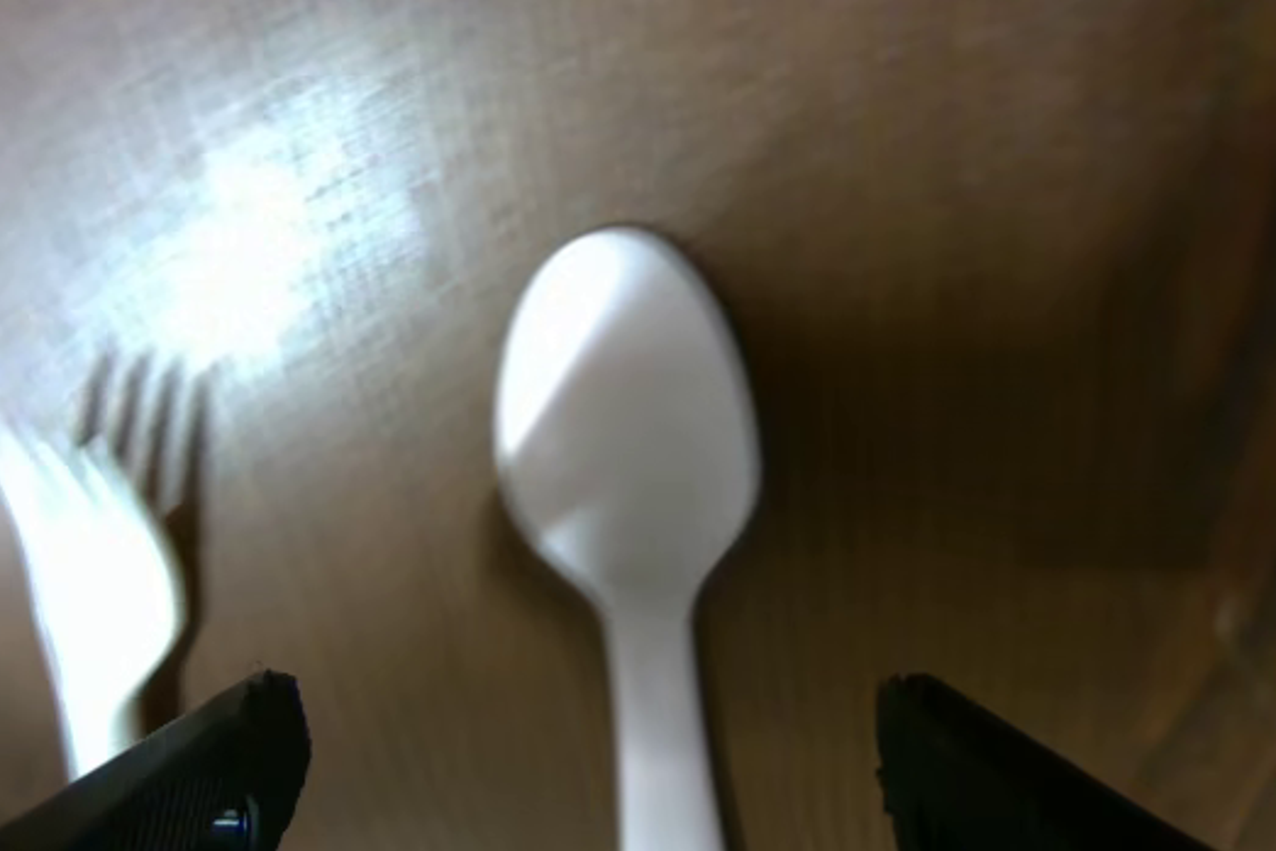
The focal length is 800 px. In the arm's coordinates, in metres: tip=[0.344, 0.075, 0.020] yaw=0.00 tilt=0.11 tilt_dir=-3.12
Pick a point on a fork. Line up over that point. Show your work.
Fork: at (106, 523)
Going straight down, the gripper lands at: (597, 564)
Error right in the picture ≈ -0.084 m
Error up in the picture ≈ 0.000 m
Picture right, in the arm's axes = (cos(yaw), sin(yaw)) = (cos(0.00), sin(0.00)) = (1.000, 0.000)
Picture up, in the arm's axes = (-sin(yaw), cos(yaw)) = (0.000, 1.000)
Move = error right × picture right + error up × picture up = -0.084 × (1.000, 0.000) + 0.000 × (0.000, 1.000) = (-0.084, 0.000) m
Target = tip + move = (0.344, 0.075) + (-0.084, 0.000) = (0.260, 0.075) m
Distance to move = √((-0.084)² + 0.000²) = 0.084 m
Already lined up (within 0.02 m)? 0.084 ≥ 0.02, so no
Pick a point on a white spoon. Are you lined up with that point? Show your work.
White spoon: at (628, 452)
Going straight down, the gripper lands at: (597, 564)
Error right in the picture ≈ 0.004 m
Error up in the picture ≈ 0.021 m
Picture right, in the arm's axes = (cos(yaw), sin(yaw)) = (cos(0.00), sin(0.00)) = (1.000, 0.000)
Picture up, in the arm's axes = (-sin(yaw), cos(yaw)) = (0.000, 1.000)
Move = error right × picture right + error up × picture up = 0.004 × (1.000, 0.000) + 0.021 × (0.000, 1.000) = (0.004, 0.021) m
Target = tip + move = (0.344, 0.075) + (0.004, 0.021) = (0.348, 0.096) m
Distance to move = √(0.004² + 0.021²) = 0.021 m
Lined up (within 0.02 m)? 0.021 ≥ 0.02, so no
